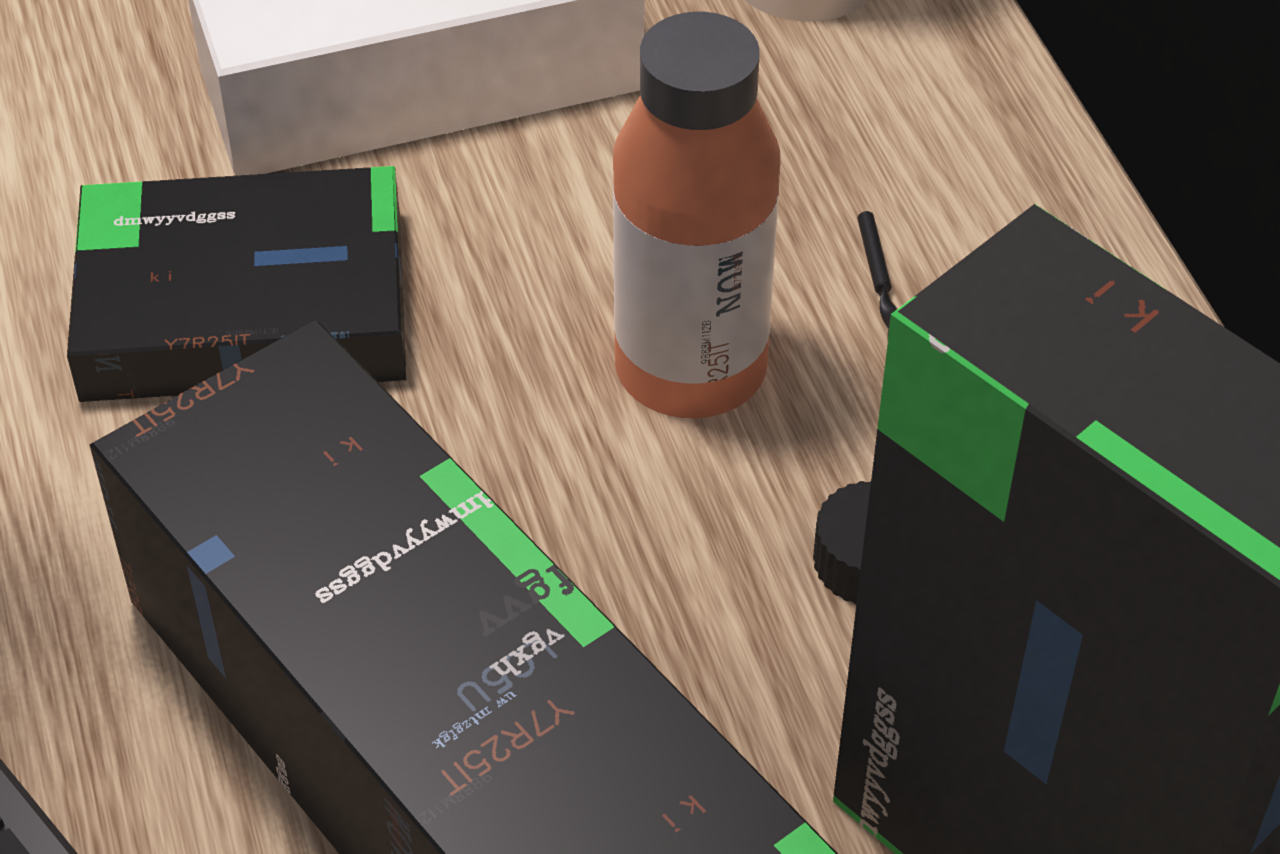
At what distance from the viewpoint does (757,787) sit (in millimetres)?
530

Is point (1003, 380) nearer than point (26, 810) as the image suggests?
Yes

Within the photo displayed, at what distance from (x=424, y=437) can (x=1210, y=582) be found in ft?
0.72

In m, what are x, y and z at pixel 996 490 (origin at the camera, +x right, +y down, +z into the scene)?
(0.069, 0.012, 0.475)

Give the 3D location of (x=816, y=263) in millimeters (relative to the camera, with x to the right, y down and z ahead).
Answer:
(52, -49, 725)

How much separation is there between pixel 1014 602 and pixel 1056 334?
0.06m

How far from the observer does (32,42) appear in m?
0.79

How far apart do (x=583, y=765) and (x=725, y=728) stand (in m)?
0.09

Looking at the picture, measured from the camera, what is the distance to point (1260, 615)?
1.429 ft

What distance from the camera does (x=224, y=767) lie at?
61.1 cm

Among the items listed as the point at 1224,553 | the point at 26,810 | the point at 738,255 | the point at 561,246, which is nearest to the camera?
the point at 1224,553

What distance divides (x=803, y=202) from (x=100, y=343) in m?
0.21

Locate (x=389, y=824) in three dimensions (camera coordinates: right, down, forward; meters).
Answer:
(-0.056, 0.088, 0.542)

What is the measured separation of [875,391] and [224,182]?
200 millimetres

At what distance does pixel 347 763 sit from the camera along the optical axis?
54.5cm

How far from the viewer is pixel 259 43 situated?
28.33 inches

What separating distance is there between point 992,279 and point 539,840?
15.5 centimetres

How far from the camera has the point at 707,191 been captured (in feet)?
2.04

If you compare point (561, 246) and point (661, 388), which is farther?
point (561, 246)

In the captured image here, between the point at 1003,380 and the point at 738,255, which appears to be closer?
the point at 1003,380

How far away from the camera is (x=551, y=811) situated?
52.6 cm

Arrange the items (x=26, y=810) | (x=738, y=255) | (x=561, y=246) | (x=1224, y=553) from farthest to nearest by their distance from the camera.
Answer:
(x=561, y=246) → (x=738, y=255) → (x=26, y=810) → (x=1224, y=553)

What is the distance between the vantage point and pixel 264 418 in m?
0.60
